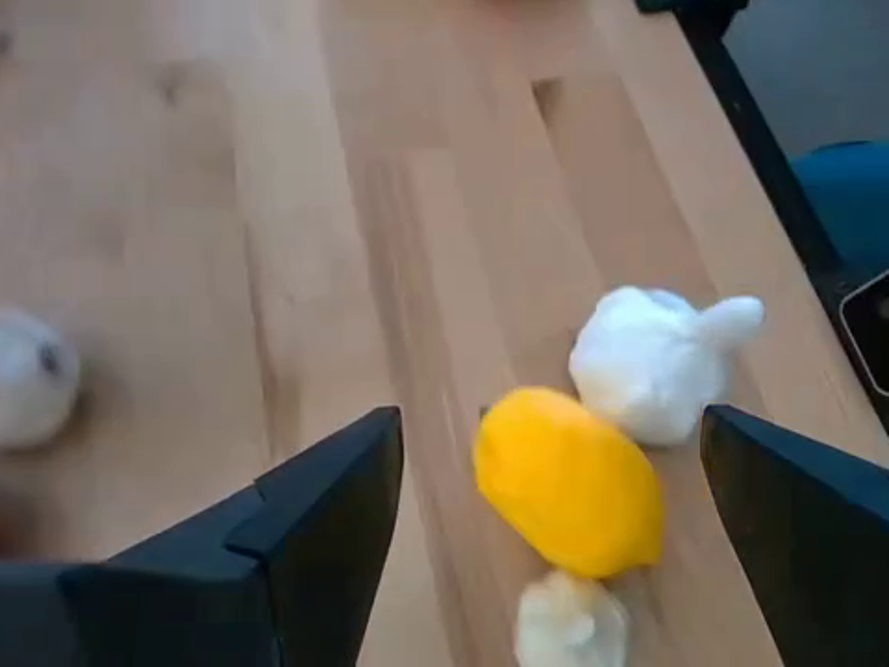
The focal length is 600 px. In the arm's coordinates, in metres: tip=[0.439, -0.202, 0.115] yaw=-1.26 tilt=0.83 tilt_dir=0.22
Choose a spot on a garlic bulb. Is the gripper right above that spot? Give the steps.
Garlic bulb: at (573, 621)
Where the gripper would land: (505, 528)
Error right in the image ≈ 0.021 m
Error up in the image ≈ -0.027 m
Image right, in the arm's axes = (cos(yaw), sin(yaw)) = (cos(-1.26), sin(-1.26)) = (0.306, -0.952)
Image up, in the arm's axes = (-sin(yaw), cos(yaw)) = (0.952, 0.306)
Move = error right · image right + error up · image up = 0.021 · (0.306, -0.952) + (-0.027) · (0.952, 0.306) = (-0.019, -0.028) m
Goal = tip + move = (0.439, -0.202) + (-0.019, -0.028) = (0.420, -0.230) m
Distance to move = √((-0.019)² + (-0.028)²) = 0.034 m
Lined up (within 0.02 m)? 0.034 ≥ 0.02, so no
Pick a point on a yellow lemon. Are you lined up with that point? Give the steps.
Yellow lemon: at (563, 471)
Where the gripper would land: (505, 528)
Error right in the image ≈ 0.016 m
Error up in the image ≈ 0.013 m
Image right, in the arm's axes = (cos(yaw), sin(yaw)) = (cos(-1.26), sin(-1.26)) = (0.306, -0.952)
Image up, in the arm's axes = (-sin(yaw), cos(yaw)) = (0.952, 0.306)
Move = error right · image right + error up · image up = 0.016 · (0.306, -0.952) + 0.013 · (0.952, 0.306) = (0.017, -0.011) m
Goal = tip + move = (0.439, -0.202) + (0.017, -0.011) = (0.456, -0.213) m
Distance to move = √(0.017² + (-0.011)²) = 0.02025 m
Lined up (within 0.02 m)? 0.02025 ≥ 0.02, so no
